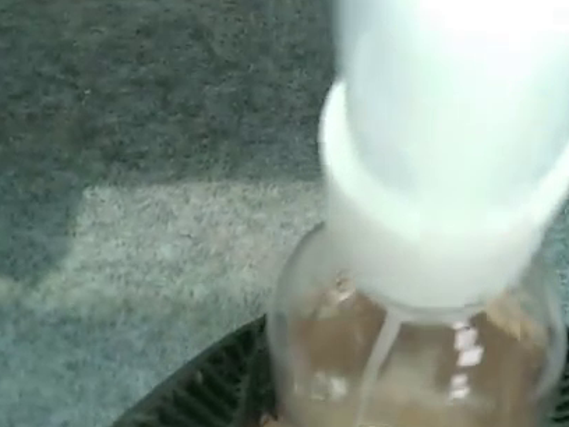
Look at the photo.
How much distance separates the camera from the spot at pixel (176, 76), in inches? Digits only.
9.1
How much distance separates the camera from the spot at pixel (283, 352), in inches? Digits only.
4.2
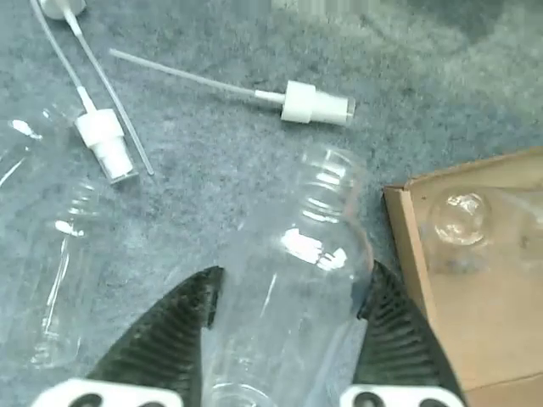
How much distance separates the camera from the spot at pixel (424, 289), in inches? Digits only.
8.0
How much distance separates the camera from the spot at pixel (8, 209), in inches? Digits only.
9.5
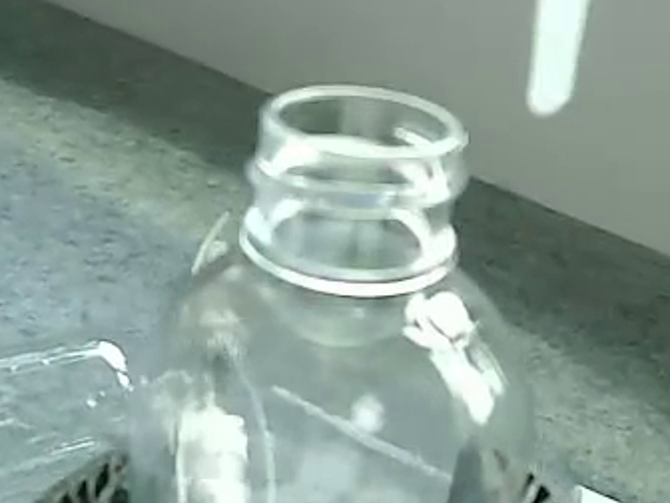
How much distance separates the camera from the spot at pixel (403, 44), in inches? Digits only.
19.1
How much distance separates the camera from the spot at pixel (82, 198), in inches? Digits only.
15.6
